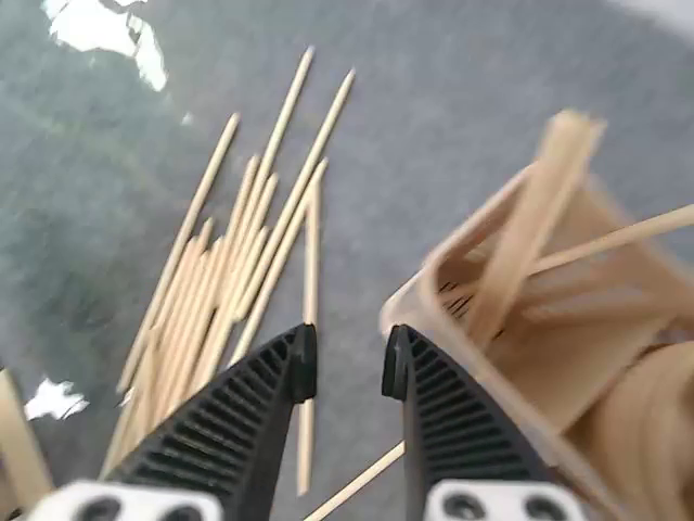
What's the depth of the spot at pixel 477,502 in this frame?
7.3 centimeters

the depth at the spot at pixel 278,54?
34.6 centimeters

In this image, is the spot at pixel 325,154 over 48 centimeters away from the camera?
no

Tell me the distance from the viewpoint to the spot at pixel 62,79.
33.6 centimeters

